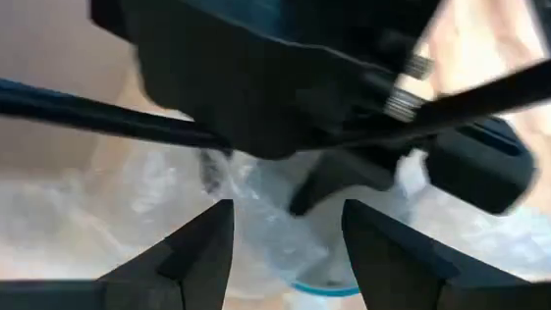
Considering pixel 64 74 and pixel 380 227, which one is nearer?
pixel 380 227

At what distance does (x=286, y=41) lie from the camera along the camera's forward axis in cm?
7.5

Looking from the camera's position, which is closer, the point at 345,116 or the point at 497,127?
the point at 345,116

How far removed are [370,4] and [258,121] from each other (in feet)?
0.138

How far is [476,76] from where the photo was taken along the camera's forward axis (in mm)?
361

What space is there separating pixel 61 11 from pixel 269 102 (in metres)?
0.207

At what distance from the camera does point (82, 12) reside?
9.09 inches

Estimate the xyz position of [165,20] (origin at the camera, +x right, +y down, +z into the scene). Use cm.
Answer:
(-2.8, -3.4, 7.9)

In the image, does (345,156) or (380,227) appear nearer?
(380,227)

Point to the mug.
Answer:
[323,290]

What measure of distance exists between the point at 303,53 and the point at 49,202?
276 millimetres

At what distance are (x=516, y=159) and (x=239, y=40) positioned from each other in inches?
4.26

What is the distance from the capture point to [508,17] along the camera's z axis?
0.414 meters

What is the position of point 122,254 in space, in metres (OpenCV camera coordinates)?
(-0.119, 0.078, 0.242)

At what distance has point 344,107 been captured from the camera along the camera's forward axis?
0.084m

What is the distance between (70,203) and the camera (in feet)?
0.854

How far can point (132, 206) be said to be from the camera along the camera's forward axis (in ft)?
0.856

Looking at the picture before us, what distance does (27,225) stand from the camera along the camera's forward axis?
0.820 ft
